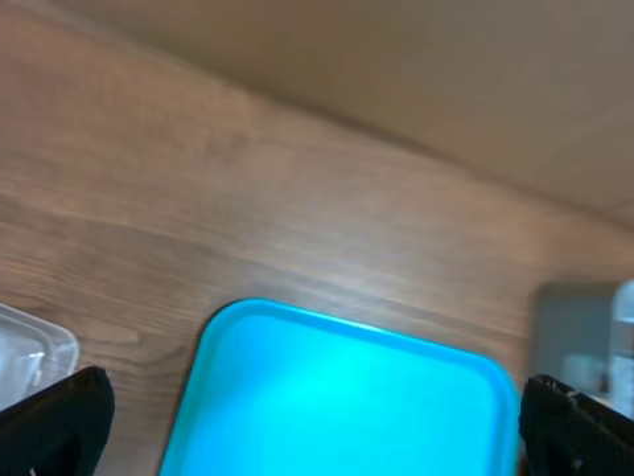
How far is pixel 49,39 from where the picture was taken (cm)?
I'd estimate 40.5 centimetres.

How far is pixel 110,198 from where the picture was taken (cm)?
I'd estimate 38.7 centimetres.

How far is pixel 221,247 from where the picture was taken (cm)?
I'd estimate 39.8 centimetres.

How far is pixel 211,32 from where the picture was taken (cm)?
I'd estimate 37.5 centimetres.

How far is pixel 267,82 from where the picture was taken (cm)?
I'd estimate 42.7 centimetres.

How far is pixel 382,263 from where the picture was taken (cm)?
I'd estimate 42.6 centimetres.

